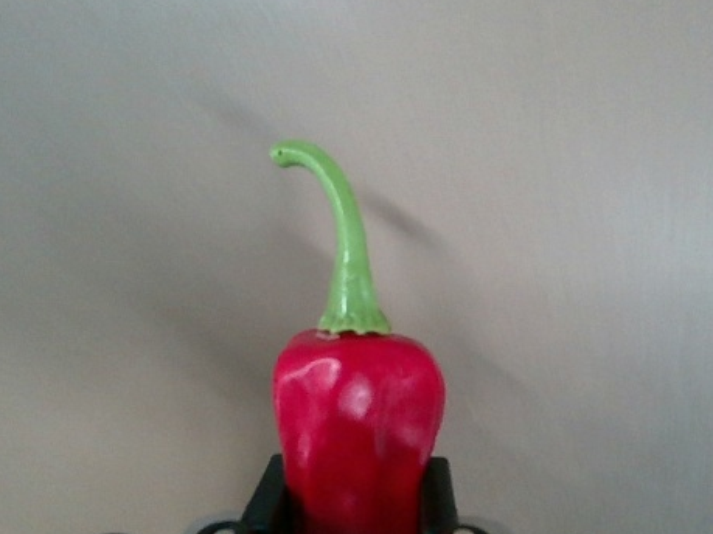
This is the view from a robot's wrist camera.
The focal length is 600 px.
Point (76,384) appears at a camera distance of 223 millimeters.
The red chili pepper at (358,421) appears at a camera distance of 125 millimeters.
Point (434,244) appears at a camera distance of 196 millimeters.
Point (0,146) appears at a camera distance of 211 millimeters.
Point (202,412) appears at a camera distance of 218 millimeters.
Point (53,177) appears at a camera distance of 210 millimeters.
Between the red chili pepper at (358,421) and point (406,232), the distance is 86 millimeters.
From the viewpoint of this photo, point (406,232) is 197 millimeters away.
